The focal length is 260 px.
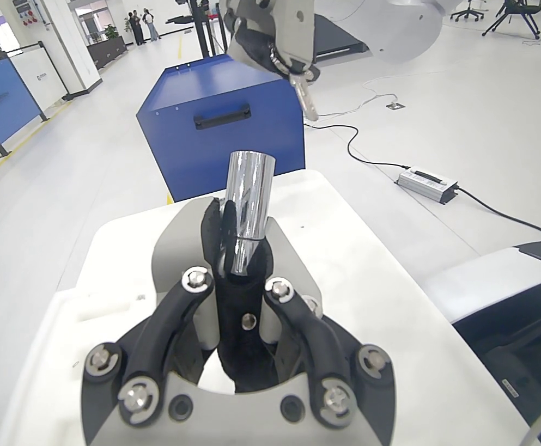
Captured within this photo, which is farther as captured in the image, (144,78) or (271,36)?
(144,78)

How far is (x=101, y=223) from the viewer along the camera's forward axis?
164.7 cm

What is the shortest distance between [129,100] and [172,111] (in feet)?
14.584

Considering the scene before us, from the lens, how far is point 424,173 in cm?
151.0

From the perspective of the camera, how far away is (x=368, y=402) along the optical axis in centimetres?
6.6

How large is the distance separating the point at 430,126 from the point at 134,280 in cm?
232.6

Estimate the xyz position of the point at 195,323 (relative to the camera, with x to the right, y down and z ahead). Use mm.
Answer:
(-24, 33, 83)

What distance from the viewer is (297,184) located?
658 mm

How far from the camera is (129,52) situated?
20.253ft

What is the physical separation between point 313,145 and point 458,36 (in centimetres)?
386.0

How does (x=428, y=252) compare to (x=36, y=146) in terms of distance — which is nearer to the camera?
(x=428, y=252)

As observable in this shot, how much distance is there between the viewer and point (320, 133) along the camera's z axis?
2.240 m

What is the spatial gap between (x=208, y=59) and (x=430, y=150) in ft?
5.071

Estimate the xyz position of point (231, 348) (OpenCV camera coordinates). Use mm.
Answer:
(-16, 52, 106)

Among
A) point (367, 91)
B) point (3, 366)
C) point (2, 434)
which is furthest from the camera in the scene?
point (367, 91)

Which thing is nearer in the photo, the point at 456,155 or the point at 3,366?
the point at 3,366

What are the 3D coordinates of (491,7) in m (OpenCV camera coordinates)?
(4.171, -4.025, 4.840)

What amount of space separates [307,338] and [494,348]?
81.9 centimetres

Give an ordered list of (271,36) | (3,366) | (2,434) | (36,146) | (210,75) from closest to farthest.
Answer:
(271,36), (2,434), (210,75), (3,366), (36,146)

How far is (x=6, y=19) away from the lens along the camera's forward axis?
3725 millimetres

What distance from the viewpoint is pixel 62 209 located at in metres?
1.842

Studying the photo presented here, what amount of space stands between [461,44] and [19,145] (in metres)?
6.567

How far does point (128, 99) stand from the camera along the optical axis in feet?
13.635
